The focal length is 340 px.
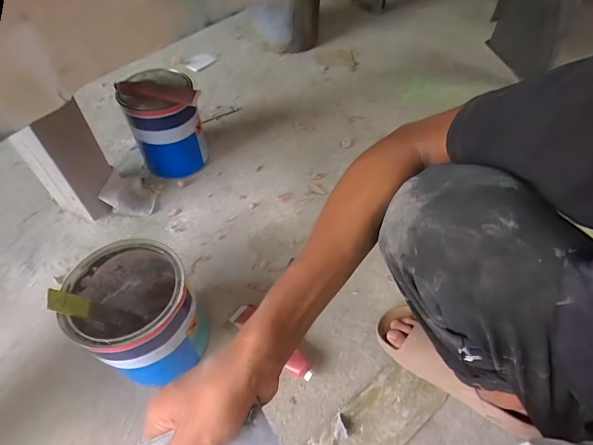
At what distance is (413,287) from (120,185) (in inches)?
28.80

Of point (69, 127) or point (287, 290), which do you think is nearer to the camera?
point (287, 290)

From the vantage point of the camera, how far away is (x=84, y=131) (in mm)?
677

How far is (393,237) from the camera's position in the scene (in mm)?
267

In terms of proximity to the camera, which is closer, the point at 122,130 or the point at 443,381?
the point at 443,381

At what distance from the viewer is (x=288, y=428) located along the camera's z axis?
0.55 m

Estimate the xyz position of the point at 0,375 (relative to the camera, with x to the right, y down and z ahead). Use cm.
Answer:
(-51.7, 26.8, 59.4)

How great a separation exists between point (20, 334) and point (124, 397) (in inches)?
9.91

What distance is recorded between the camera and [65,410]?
1.825ft

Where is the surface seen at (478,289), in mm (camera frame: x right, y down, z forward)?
(126, 46, 235)

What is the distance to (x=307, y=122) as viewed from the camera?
1.03m

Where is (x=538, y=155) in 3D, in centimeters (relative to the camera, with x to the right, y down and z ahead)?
(16.7, -4.6, 23.5)

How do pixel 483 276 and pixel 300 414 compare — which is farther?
pixel 300 414

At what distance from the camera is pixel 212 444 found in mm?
224

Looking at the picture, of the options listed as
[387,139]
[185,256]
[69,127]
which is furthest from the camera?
[185,256]

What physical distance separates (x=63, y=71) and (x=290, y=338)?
11.49 inches

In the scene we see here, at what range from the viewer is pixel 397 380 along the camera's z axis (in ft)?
1.93

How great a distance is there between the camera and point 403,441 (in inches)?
20.83

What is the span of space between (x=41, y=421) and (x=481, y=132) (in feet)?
2.42

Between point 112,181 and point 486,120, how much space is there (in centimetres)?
76.6

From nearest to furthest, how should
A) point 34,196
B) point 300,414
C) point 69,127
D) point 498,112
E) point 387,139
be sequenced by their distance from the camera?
1. point 498,112
2. point 387,139
3. point 300,414
4. point 69,127
5. point 34,196

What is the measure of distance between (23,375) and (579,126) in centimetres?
82.8

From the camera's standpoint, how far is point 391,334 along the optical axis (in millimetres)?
615
